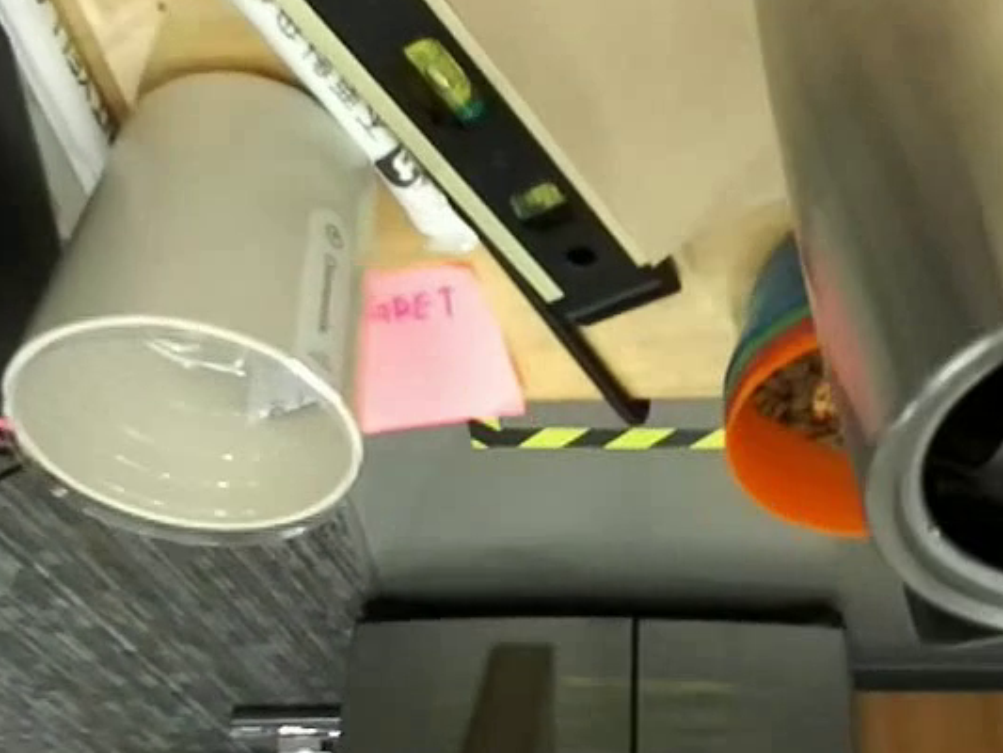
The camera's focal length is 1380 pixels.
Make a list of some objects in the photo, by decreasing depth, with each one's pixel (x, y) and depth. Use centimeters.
pink sticky note: [431, 351]; 54.5 cm
orange bowl: [796, 479]; 52.7 cm
beige cup: [185, 366]; 45.1 cm

